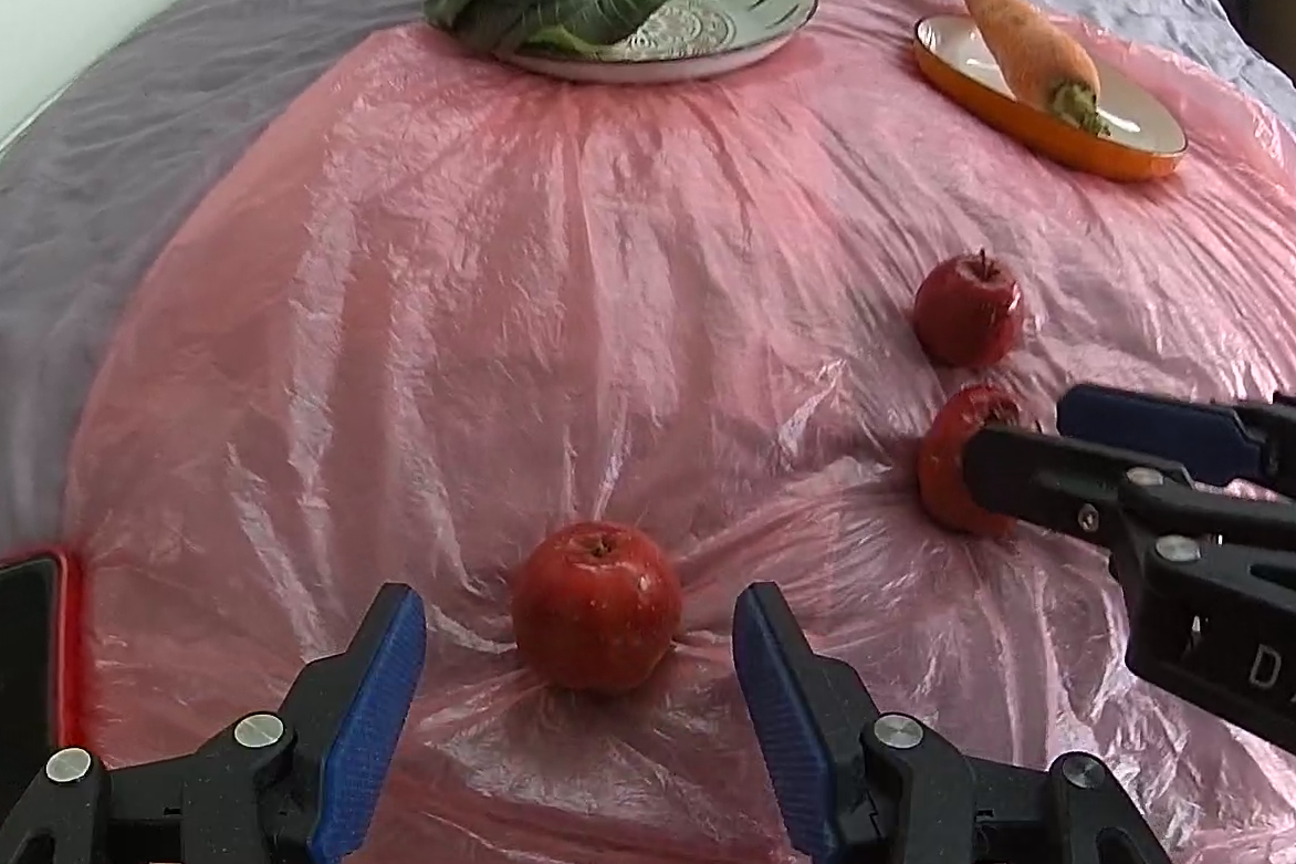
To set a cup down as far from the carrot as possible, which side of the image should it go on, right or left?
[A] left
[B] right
[A] left
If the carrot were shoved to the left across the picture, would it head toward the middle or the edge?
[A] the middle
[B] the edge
[A] the middle
